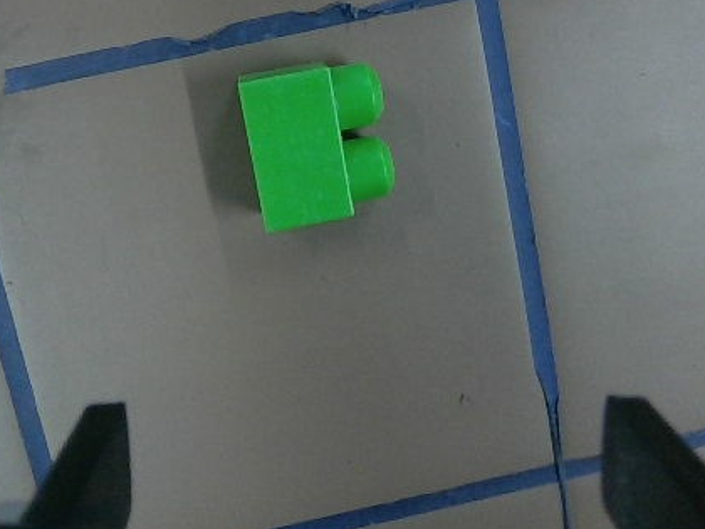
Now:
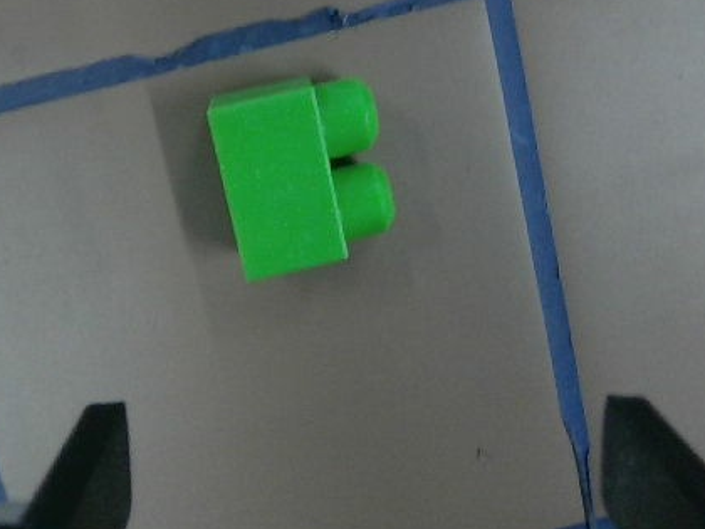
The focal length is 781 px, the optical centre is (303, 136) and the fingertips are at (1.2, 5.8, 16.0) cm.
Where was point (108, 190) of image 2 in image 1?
[144, 154]
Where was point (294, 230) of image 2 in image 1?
[308, 190]
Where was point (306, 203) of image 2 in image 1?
[319, 167]
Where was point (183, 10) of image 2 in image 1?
[215, 1]
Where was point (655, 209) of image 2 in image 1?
[619, 187]
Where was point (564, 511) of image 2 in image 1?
[536, 454]
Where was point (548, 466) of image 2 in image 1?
[522, 412]
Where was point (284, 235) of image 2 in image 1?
[300, 194]
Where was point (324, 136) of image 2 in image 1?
[337, 111]
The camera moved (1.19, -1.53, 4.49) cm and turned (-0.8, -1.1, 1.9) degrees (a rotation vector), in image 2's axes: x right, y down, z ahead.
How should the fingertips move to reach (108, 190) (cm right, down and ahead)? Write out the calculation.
Match in image 1: (144, 154)
Lens distortion: small
With the camera's turn undone = (144, 154) rotated by (0.8, 1.1, -1.9) degrees = (160, 148)
Parallax in x = 160 − 108 = 52 px
Pixels from centre = 160 − 303 = -143 px
Depth = (focal length × move right − pixels from centre × move ahead) ÷ parallax = (781 × 1.19 − (-143) × 4.49) ÷ 52 = (929.39 − (-642.07)) ÷ 52 = 1571.46 ÷ 52 = 30.2 cm
Right of the camera = (x − centre x) × depth ÷ focal length = (108 − 303) × 30.2 ÷ 781 = -7.5 cm
Down from the camera = (y − centre y) × depth ÷ focal length = (190 − 136) × 30.2 ÷ 781 = 2.1 cm
From the fingertips = (right, down, depth) − fingertips = (-7.5, 2.1, 30.2) − (1.2, 5.8, 16.0) = (-8.7, -3.7, 14.2) cm
Between the fingers? no
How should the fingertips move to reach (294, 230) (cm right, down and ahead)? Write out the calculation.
Match in image 1: (308, 190)
Lens distortion: small
With the camera's turn undone = (308, 190) rotated by (0.8, 1.1, -1.9) degrees = (325, 179)
Parallax in y = 179 − 230 = -51 px
Pixels from centre = 179 − 136 = 43 px
Depth = (focal length × move down − pixels from centre × move ahead) ÷ parallax = (781 × (-1.53) − 43 × 4.49) ÷ (-51) = (-1194.93 − 193.07) ÷ (-51) = -1388 ÷ (-51) = 27.2 cm
Right of the camera = (x − centre x) × depth ÷ focal length = (294 − 303) × 27.2 ÷ 781 = -0.3 cm
Down from the camera = (y − centre y) × depth ÷ focal length = (230 − 136) × 27.2 ÷ 781 = 3.3 cm
From the fingertips = (right, down, depth) − fingertips = (-0.3, 3.3, 27.2) − (1.2, 5.8, 16.0) = (-1.5, -2.5, 11.2) cm
Between the fingers? no
